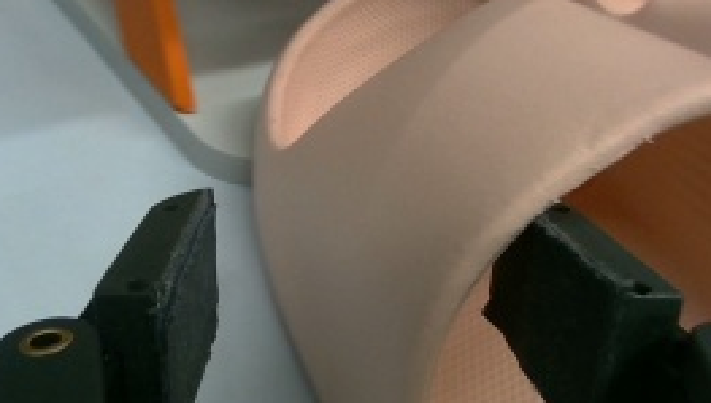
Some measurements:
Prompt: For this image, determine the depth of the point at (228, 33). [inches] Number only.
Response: 9.6

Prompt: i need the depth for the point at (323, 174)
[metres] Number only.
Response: 0.134

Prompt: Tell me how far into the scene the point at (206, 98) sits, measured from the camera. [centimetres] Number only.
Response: 20.7

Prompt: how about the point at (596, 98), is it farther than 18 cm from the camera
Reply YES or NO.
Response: NO

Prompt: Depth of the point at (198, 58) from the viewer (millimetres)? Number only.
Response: 224

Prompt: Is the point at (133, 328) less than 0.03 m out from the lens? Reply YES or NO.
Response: NO

